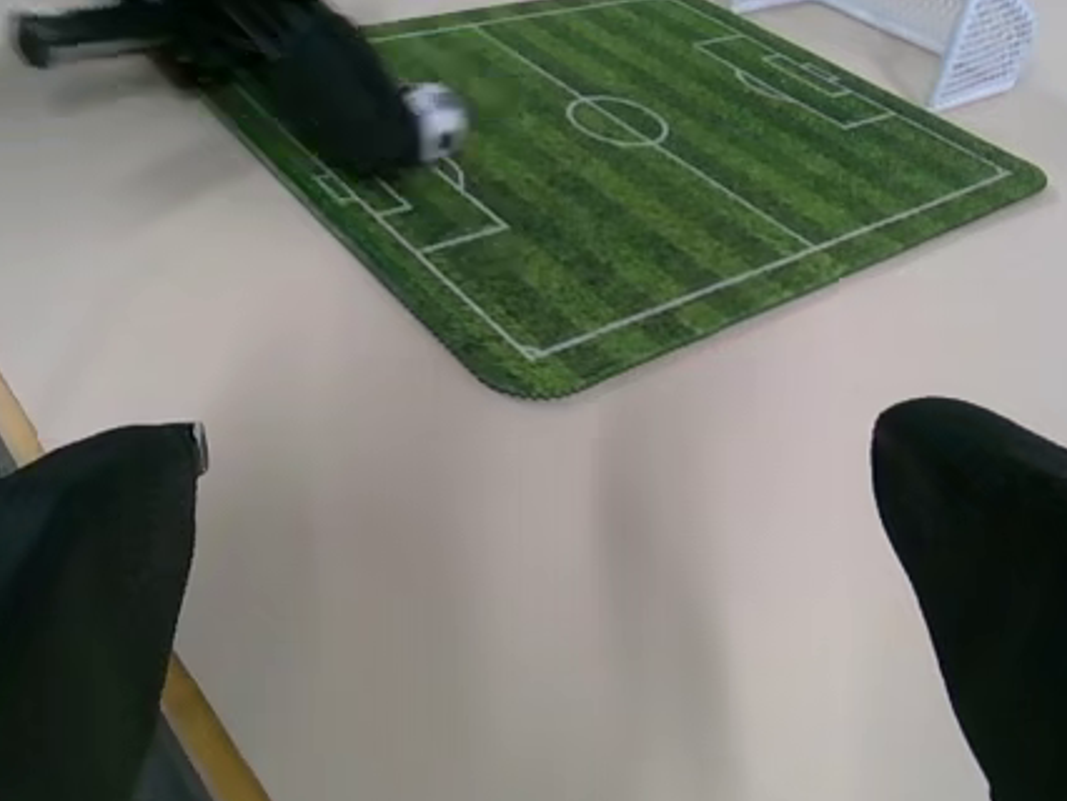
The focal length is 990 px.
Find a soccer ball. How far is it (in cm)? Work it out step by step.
Location: (437, 108)
Edge pixels: (430, 83), (448, 154)
Apparent size = √((448 - 430)² + (154 - 83)²) = 73 px
Real size ≈ 2.1 cm
Distance from the camera = focal length · real size / apparent size = 990 · 2.1 / 73 = 28.5 cm
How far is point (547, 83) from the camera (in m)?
0.353
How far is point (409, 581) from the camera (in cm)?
18.1
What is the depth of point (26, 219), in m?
0.257
